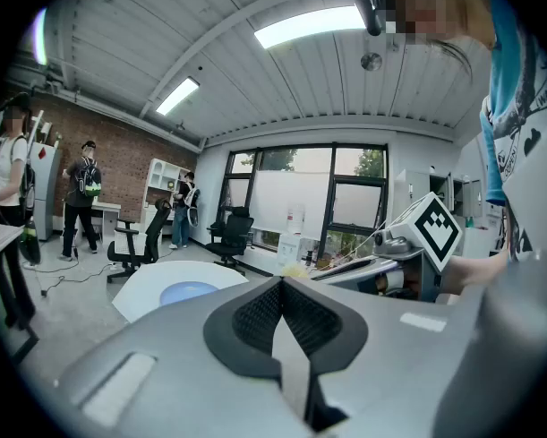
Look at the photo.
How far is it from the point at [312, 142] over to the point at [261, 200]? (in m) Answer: 1.51
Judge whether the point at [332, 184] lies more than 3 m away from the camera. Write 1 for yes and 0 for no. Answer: 0
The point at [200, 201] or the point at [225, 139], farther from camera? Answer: point at [200, 201]
